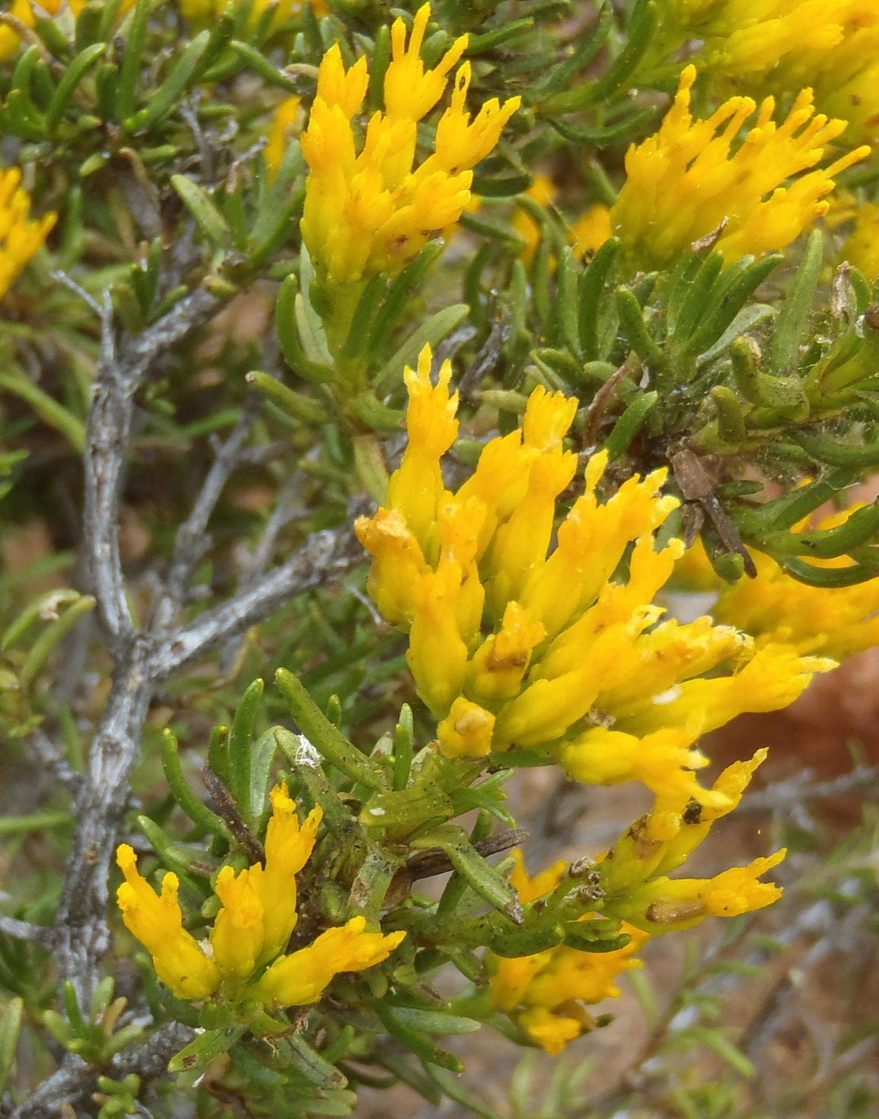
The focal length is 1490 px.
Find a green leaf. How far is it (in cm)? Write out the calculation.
Position in the image: (244, 748)
Endpoints: (245, 822), (255, 679)
Span in the image = √((255 − 245)² + (822 − 679)²) = 143 px
Physical span ≈ 1.0 cm
Depth = focal length × physical span ÷ span in the image = 1490 × 1.0 ÷ 143 = 10.4 cm
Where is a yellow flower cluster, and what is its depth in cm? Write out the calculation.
Position in the image: (555, 607)
Endpoints: (404, 462), (716, 798)
Span in the image = √((716 − 404)² + (798 − 462)²) = 459 px
Physical span ≈ 3.0 cm
Depth = focal length × physical span ÷ span in the image = 1490 × 3.0 ÷ 459 = 9.7 cm
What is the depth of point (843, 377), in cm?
10.8
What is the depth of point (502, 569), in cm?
10.1
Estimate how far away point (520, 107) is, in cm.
13.2
